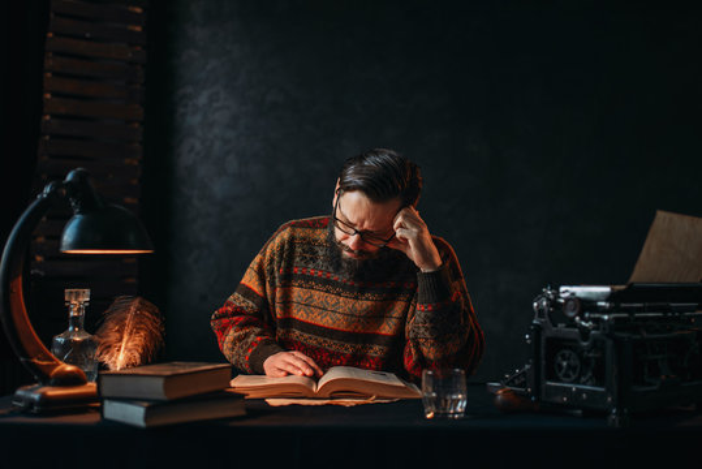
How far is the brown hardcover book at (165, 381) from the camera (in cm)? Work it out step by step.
Edges: (97, 390), (232, 375)
True size ≈ 27.9 cm
Apparent size = sqrt((232 - 97)^2 + (390 - 375)^2) = 136 px
Focal length ≈ 610 px
Distance = focal length * true size / apparent size = 610 * 27.9 / 136 = 125.1 cm
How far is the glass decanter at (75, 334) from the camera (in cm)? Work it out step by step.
Edges: (83, 288), (89, 381)
True size ≈ 24.2 cm
Apparent size = sqrt((89 - 83)^2 + (381 - 288)^2) = 93 px
Distance = focal length * true size / apparent size = 610 * 24.2 / 93 = 158.7 cm
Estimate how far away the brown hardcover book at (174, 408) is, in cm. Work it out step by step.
Edges: (102, 415), (246, 406)
True size ≈ 29.5 cm
Apparent size = sqrt((246 - 102)^2 + (415 - 406)^2) = 144 px
Distance = focal length * true size / apparent size = 610 * 29.5 / 144 = 125.0 cm
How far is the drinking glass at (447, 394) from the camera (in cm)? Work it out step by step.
Edges: (444, 369), (444, 417)
True size ≈ 10.5 cm
Apparent size = 417 - 369 = 48 px
Distance = focal length * true size / apparent size = 610 * 10.5 / 48 = 133.4 cm
